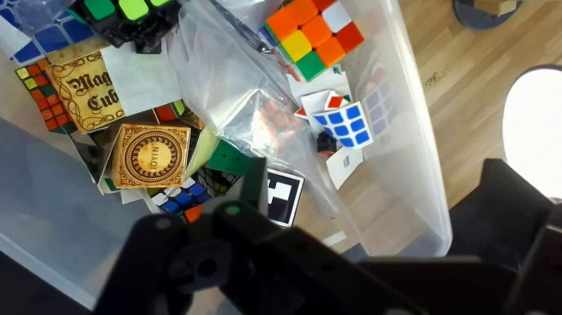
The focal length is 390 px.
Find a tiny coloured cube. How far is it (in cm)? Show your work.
Pixel: (313, 32)
Edges: (291, 1), (334, 64)
Size in pixels = sqrt((334 - 291)**2 + (64 - 1)**2) = 76 px
True size ~ 5.7 cm
Depth = focal length * true size / size in pixels = 390 * 5.7 / 76 = 29.2 cm
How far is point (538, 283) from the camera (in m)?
0.078
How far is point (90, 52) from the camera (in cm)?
29.8
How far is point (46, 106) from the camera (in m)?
0.335
